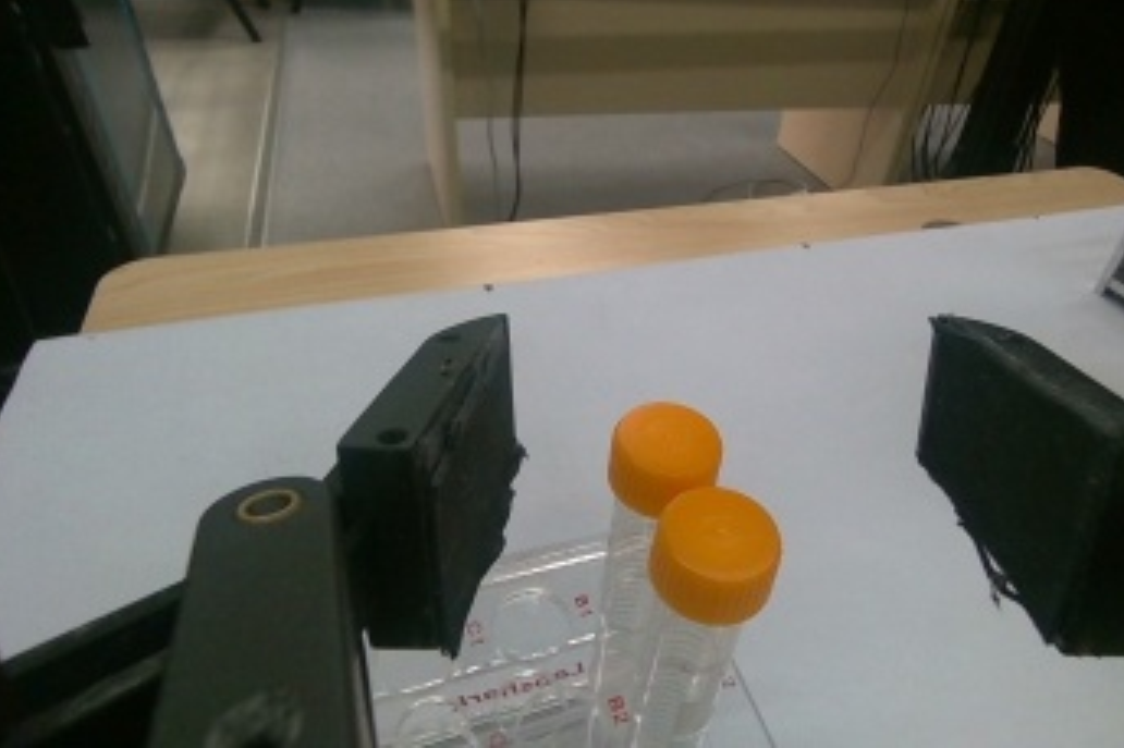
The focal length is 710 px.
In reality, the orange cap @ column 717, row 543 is 20 millimetres wide.
